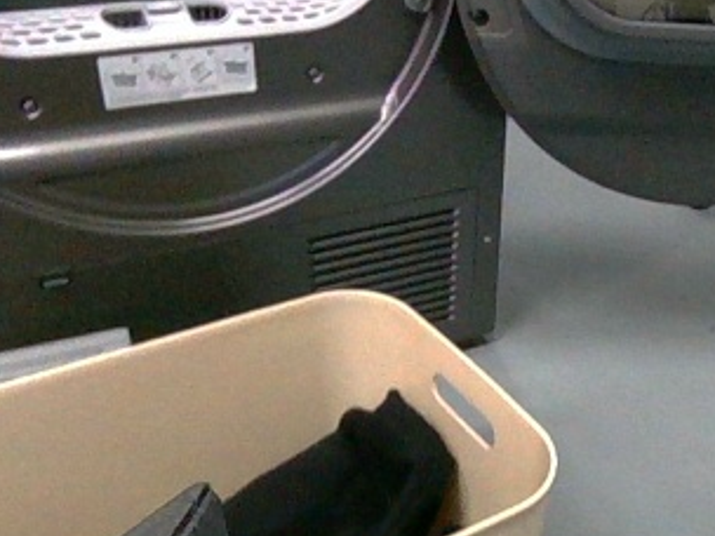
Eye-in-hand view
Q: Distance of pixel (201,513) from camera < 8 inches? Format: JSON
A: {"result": true}
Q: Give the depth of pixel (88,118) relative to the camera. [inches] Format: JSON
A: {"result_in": 32.2}
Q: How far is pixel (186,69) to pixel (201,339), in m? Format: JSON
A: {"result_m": 0.257}
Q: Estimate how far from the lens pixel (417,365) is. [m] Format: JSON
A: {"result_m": 0.688}
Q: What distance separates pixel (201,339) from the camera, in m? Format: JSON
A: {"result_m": 0.698}
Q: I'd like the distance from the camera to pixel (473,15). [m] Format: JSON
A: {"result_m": 0.844}
